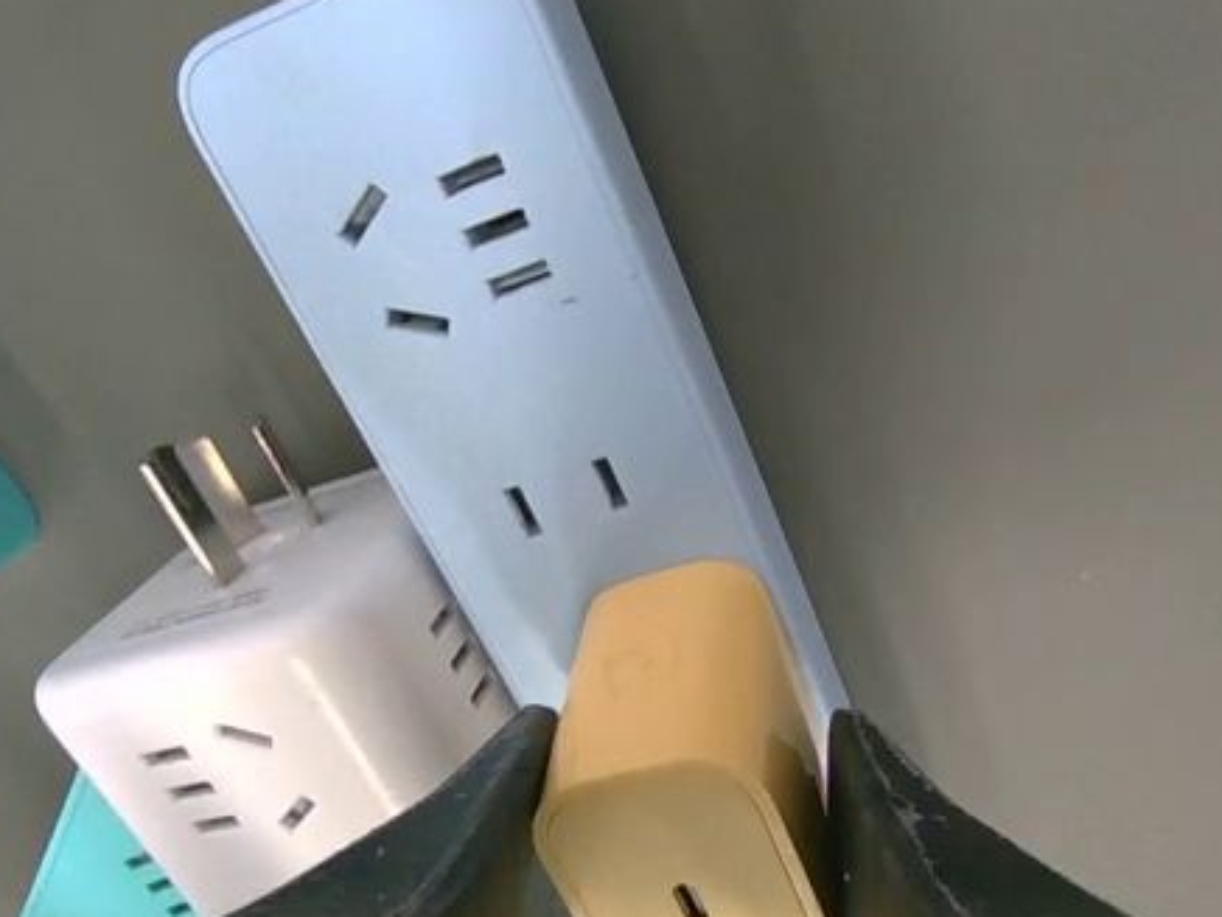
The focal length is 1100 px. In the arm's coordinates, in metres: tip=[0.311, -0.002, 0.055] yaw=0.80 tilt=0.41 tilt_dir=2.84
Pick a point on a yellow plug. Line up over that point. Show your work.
Yellow plug: pixel (679, 828)
Where the gripper would land: (698, 727)
Error right in the image ~ 0.004 m
Error up in the image ~ 0.008 m (measured parallel to the ground, though from here the point appears below the landing spot)
Image right, in the arm's axes = (cos(yaw), sin(yaw)) = (cos(0.80), sin(0.80)) = (0.697, 0.717)
Image up, in the arm's axes = (-sin(yaw), cos(yaw)) = (-0.717, 0.697)
Move = error right * image right + error up * image up = 0.004 * (0.697, 0.717) + 0.008 * (-0.717, 0.697) = (-0.003, 0.008) m
Target = tip + move = (0.311, -0.002) + (-0.003, 0.008) = (0.308, 0.006) m
Distance to move = sqrt((-0.003)**2 + 0.008**2) = 0.009 m
Lined up already (within 0.02 m)? 0.009 < 0.02, so yes
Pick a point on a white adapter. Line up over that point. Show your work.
White adapter: pixel (287, 688)
Where the gripper would land: (698, 727)
Error right in the image ~ -0.053 m
Error up in the image ~ 0.007 m
Image right, in the arm's axes = (cos(yaw), sin(yaw)) = (cos(0.80), sin(0.80)) = (0.697, 0.717)
Image up, in the arm's axes = (-sin(yaw), cos(yaw)) = (-0.717, 0.697)
Move = error right * image right + error up * image up = -0.053 * (0.697, 0.717) + 0.007 * (-0.717, 0.697) = (-0.042, -0.033) m
Target = tip + move = (0.311, -0.002) + (-0.042, -0.033) = (0.269, -0.035) m
Distance to move = sqrt((-0.042)**2 + (-0.033)**2) = 0.053 m
Lined up already (within 0.02 m)? 0.053 >= 0.02, so no
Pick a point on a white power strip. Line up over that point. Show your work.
White power strip: pixel (410, 136)
Where the gripper would land: (698, 727)
Error right in the image ~ -0.038 m
Error up in the image ~ 0.072 m
Image right, in the arm's axes = (cos(yaw), sin(yaw)) = (cos(0.80), sin(0.80)) = (0.697, 0.717)
Image up, in the arm's axes = (-sin(yaw), cos(yaw)) = (-0.717, 0.697)
Move = error right * image right + error up * image up = -0.038 * (0.697, 0.717) + 0.072 * (-0.717, 0.697) = (-0.078, 0.023) m
Target = tip + move = (0.311, -0.002) + (-0.078, 0.023) = (0.233, 0.021) m
Distance to move = sqrt((-0.078)**2 + 0.023**2) = 0.081 m
Lined up already (within 0.02 m)? 0.081 >= 0.02, so no
